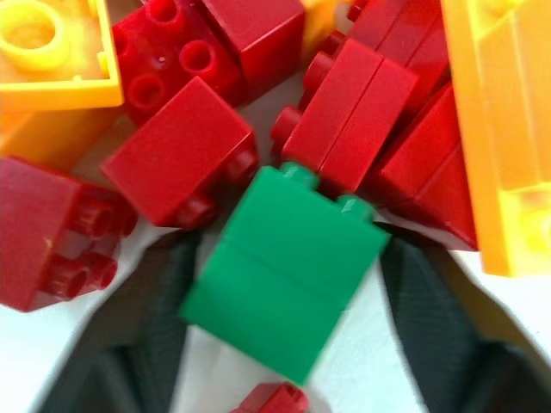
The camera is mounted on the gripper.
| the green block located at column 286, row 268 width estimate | 3.2 centimeters. |
